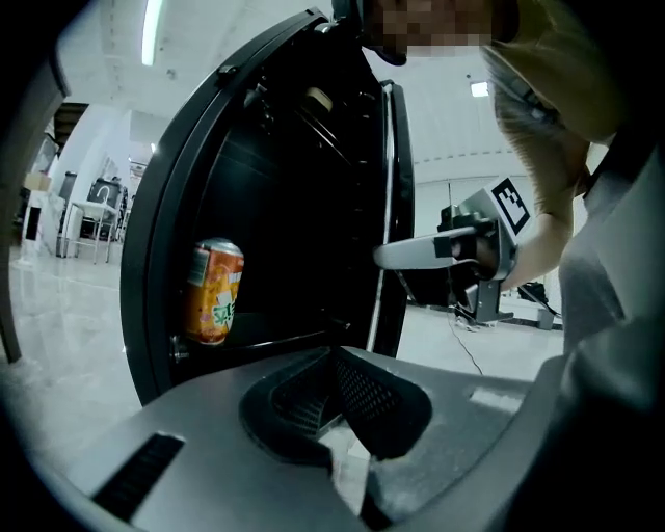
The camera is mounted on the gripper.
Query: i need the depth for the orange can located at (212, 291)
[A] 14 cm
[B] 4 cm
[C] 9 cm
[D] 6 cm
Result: [A]
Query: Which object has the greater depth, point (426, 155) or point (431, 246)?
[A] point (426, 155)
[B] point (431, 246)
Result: [A]
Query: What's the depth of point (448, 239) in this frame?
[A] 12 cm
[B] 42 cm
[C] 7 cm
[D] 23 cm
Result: [A]
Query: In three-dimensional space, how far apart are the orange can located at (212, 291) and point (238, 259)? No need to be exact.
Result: 4 cm
